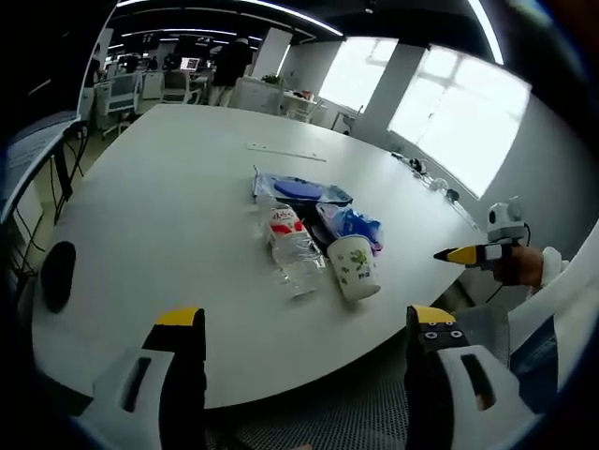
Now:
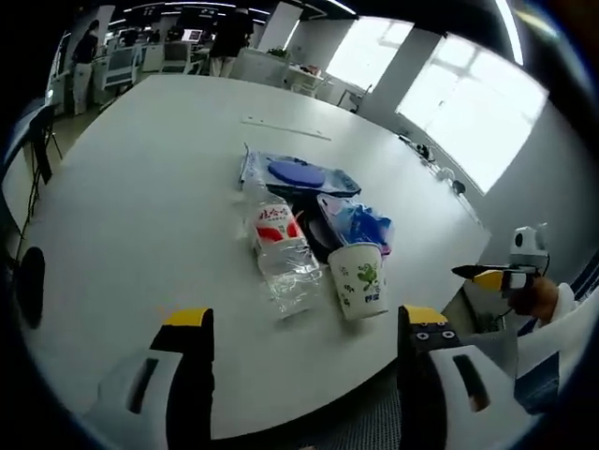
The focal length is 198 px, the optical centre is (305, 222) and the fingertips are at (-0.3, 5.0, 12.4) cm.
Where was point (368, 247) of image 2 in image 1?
[357, 238]
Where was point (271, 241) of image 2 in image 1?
[282, 234]
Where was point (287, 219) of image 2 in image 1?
[294, 219]
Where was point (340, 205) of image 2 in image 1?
[334, 210]
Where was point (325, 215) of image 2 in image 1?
[323, 219]
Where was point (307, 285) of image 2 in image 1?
[312, 270]
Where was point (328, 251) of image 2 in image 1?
[327, 245]
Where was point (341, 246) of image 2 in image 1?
[336, 239]
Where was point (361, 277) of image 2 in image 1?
[354, 260]
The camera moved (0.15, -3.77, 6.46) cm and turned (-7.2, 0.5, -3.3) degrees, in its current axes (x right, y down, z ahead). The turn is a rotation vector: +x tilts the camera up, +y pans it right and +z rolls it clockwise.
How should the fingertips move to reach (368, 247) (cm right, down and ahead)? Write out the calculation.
Same point in image 1: (357, 238)
Lens distortion: small
With the camera's turn undone = (357, 238) rotated by (7.2, -0.5, 3.3) degrees = (355, 216)
Shift in y = 216 - 247 = -31 px
Pixels from centre = 216 - 222 = -6 px
Depth = (focal length × move down - pixels from centre × move ahead) / shift = (198 × (-3.77) - (-6) × 6.46) / (-31) = (-746.46 - (-38.76)) / (-31) = -707.7 / (-31) = 22.8 cm
Right of the camera ≈ 7.6 cm
Down from the camera ≈ 3.0 cm
From the fingertips = (right, down, depth) - fingertips = (7.6, 3.0, 22.8) - (-0.3, 5.0, 12.4) = (7.9, -2.0, 10.4) cm
Between the fingers? no
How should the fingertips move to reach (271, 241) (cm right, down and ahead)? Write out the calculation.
Same point in image 1: (282, 234)
Lens distortion: small
With the camera's turn undone = (282, 234) rotated by (7.2, -0.5, 3.3) degrees = (280, 208)
Shift in y = 208 - 241 = -33 px
Pixels from centre = 208 - 222 = -14 px
Depth = (focal length × move down - pixels from centre × move ahead) / shift = (198 × (-3.77) - (-14) × 6.46) / (-33) = (-746.46 - (-90.44)) / (-33) = -656.02 / (-33) = 19.9 cm
Right of the camera = (x - centre x) × depth / focal length = (271 - 305) × 19.9 / 198 = -3.4 cm
Down from the camera = (y - centre y) × depth / focal length = (241 - 222) × 19.9 / 198 = 1.9 cm
From the fingertips = (right, down, depth) - fingertips = (-3.4, 1.9, 19.9) - (-0.3, 5.0, 12.4) = (-3.1, -3.1, 7.5) cm
Between the fingers? no
